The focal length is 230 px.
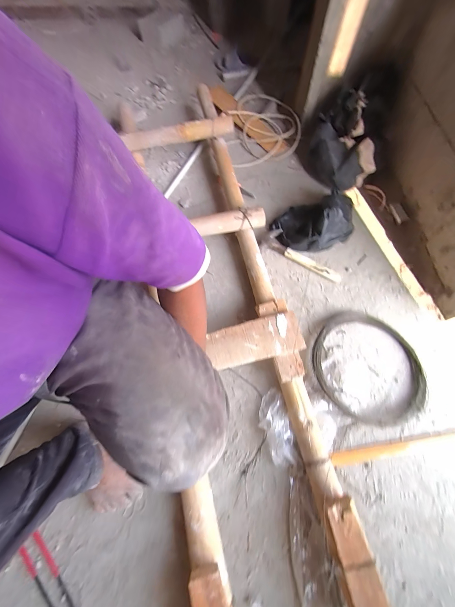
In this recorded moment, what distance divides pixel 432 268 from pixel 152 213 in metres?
0.803

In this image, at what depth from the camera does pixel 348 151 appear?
2.504 ft

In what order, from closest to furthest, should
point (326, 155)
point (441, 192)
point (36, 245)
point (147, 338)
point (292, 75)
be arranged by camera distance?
1. point (36, 245)
2. point (147, 338)
3. point (441, 192)
4. point (326, 155)
5. point (292, 75)

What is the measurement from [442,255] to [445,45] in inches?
19.83

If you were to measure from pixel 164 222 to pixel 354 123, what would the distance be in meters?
0.853

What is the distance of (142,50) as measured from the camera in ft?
4.130

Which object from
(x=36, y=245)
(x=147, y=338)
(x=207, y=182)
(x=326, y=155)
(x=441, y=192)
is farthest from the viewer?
(x=207, y=182)

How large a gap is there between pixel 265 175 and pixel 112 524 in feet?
3.668

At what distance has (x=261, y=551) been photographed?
50.1 centimetres

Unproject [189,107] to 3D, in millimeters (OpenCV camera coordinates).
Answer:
(-182, -922, 1101)

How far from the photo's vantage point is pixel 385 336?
0.645 m

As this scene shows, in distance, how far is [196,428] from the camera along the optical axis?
25.7cm

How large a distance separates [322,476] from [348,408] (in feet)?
0.547

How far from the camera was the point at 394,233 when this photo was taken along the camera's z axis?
0.751 m

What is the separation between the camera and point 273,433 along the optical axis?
0.540 m

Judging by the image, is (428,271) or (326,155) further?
(326,155)

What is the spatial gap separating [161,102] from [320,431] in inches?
56.78

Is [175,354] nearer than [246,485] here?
Yes

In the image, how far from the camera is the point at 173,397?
0.868ft

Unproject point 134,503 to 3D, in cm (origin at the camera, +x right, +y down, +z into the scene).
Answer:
(-21.3, 45.8, 53.5)

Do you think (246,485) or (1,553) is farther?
(246,485)

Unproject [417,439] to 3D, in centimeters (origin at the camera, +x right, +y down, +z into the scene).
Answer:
(44.5, 31.8, 54.7)

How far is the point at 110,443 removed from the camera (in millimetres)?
274
